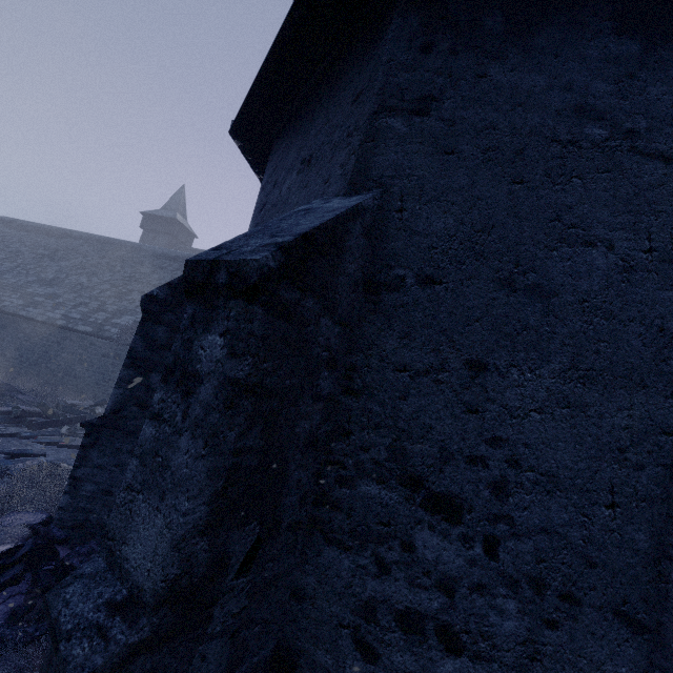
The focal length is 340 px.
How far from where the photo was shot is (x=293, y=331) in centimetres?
200

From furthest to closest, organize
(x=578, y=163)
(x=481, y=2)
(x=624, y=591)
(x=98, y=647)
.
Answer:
1. (x=481, y=2)
2. (x=578, y=163)
3. (x=624, y=591)
4. (x=98, y=647)

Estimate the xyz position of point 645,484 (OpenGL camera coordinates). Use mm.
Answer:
(2017, -966, -2199)

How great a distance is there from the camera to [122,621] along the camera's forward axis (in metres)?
1.51

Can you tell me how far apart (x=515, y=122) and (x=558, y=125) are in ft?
1.05

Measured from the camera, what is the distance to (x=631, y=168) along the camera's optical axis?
8.21 ft

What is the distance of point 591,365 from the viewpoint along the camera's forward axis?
234 centimetres

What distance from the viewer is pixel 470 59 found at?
2.80 meters

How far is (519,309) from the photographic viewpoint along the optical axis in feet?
8.06

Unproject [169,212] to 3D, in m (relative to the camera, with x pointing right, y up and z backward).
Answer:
(-17.89, 13.26, -36.12)

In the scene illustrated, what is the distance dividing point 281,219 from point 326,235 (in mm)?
618

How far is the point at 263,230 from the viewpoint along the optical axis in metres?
2.31

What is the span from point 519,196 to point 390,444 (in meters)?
2.12

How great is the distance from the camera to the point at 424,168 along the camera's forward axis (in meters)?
2.71

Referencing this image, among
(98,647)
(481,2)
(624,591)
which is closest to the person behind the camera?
(98,647)

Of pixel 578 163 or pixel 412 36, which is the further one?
pixel 412 36

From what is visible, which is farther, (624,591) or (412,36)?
(412,36)

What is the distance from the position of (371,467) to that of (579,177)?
2.67 metres

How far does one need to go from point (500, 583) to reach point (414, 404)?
4.15 ft

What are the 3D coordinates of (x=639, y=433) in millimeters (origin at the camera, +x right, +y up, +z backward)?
(2025, -649, -2246)

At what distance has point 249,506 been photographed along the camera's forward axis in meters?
1.91

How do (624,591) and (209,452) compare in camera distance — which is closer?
(209,452)

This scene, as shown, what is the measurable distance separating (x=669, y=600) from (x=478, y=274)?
2333 mm
